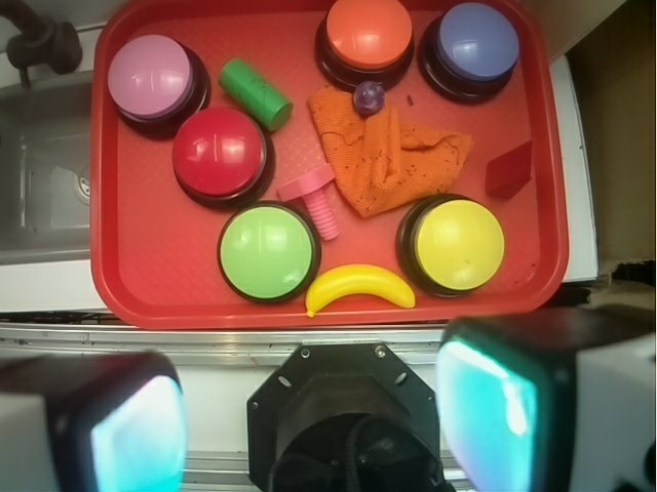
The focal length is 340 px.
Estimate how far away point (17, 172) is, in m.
0.302
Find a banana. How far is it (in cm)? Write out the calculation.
Location: (359, 288)
Edges: (307, 293), (407, 283)
Size in the image = sqrt((407 - 307)^2 + (293 - 283)^2) = 100 px
Physical size ≈ 8.2 cm
Depth = focal length * physical size / size in the image = 340 * 8.2 / 100 = 27.9 cm
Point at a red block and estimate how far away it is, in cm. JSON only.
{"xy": [510, 169], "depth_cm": 26.7}
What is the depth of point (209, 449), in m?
0.287
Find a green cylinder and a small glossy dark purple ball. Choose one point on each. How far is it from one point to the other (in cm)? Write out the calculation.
Green cylinder: pixel (255, 92), depth ≈ 27.0 cm
Small glossy dark purple ball: pixel (369, 97), depth ≈ 26.8 cm
Gap across the image ≈ 9.2 cm
Depth gap = 27.0 - 26.8 = 0.2 cm
Straight-line distance = sqrt(gap across the image^2 + depth gap^2) = sqrt(9.2^2 + 0.2^2) = 9.2 cm
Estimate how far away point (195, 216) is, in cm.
29.6
